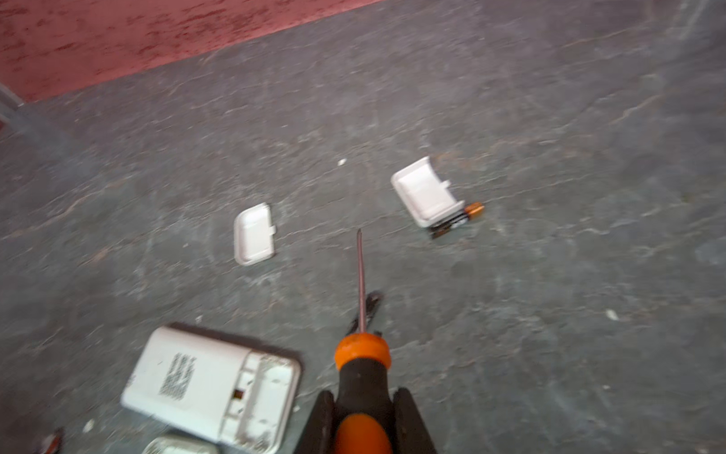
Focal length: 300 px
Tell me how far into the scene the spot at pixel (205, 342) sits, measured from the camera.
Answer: 0.22 metres
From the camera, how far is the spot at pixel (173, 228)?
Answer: 0.31 metres
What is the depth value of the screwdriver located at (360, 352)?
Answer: 0.09 metres
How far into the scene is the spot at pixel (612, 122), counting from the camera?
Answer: 0.25 metres
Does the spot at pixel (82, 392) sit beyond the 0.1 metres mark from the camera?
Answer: Yes
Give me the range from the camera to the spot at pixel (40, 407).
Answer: 0.24 metres
